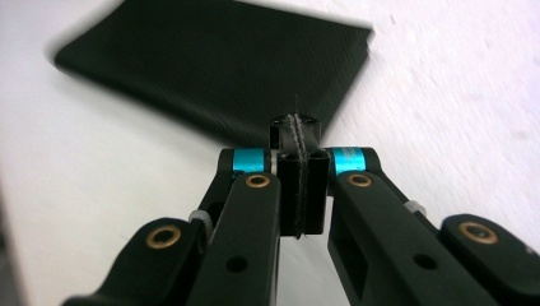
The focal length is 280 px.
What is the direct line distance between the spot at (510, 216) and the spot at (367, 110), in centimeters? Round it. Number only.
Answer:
8
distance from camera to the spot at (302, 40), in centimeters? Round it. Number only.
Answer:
16
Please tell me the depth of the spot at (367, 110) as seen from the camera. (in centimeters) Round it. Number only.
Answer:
15
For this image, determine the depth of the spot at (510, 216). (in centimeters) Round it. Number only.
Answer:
11
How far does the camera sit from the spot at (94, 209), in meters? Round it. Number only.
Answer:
0.14
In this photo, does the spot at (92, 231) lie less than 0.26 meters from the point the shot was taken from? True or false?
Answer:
true
